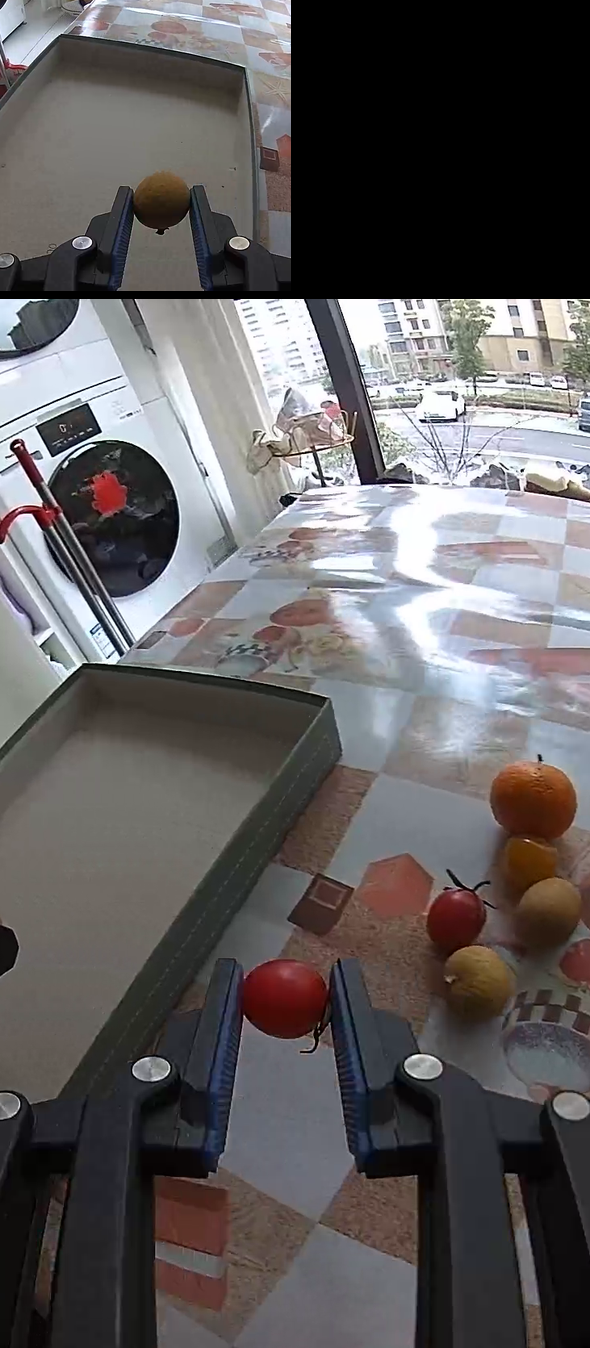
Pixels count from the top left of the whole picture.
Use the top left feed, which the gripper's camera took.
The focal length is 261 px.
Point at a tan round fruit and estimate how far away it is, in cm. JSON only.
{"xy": [161, 201], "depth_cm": 10.7}
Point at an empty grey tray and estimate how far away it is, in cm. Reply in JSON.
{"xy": [91, 134], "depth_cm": 22.0}
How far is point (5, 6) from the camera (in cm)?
117.7
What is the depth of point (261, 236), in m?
0.176
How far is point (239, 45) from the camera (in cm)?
35.4
